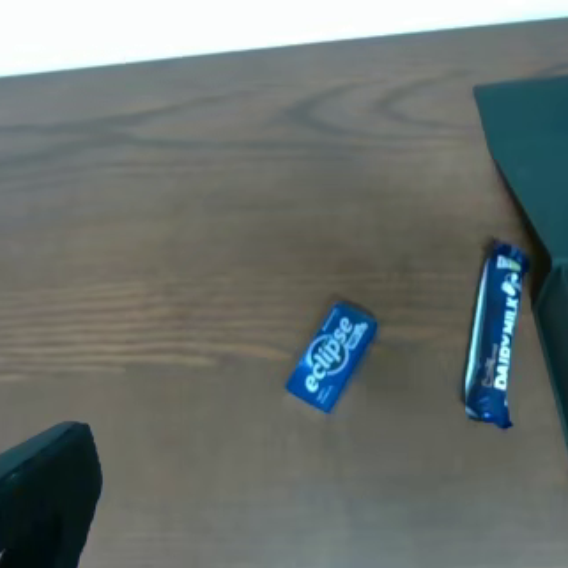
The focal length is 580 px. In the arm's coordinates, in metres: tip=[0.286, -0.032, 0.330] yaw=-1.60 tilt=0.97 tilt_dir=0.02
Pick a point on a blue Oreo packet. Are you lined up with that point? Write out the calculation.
Blue Oreo packet: pixel (338, 347)
Where the gripper would land if it went straight down: (385, 543)
Gap right in the image ≈ -0.033 m
Gap up in the image ≈ 0.132 m
Image right, in the arm's axes = (cos(yaw), sin(yaw)) = (cos(-1.60), sin(-1.60)) = (-0.029, -1.000)
Image up, in the arm's axes = (-sin(yaw), cos(yaw)) = (1.000, -0.029)
Move = gap right × image right + gap up × image up = -0.033 × (-0.029, -1.000) + 0.132 × (1.000, -0.029) = (0.133, 0.029) m
Target = tip + move = (0.286, -0.032) + (0.133, 0.029) = (0.419, -0.003) m
Length of the move = √(0.133² + 0.029²) = 0.136 m
Lined up (within 0.02 m)? 0.136 ≥ 0.02, so no
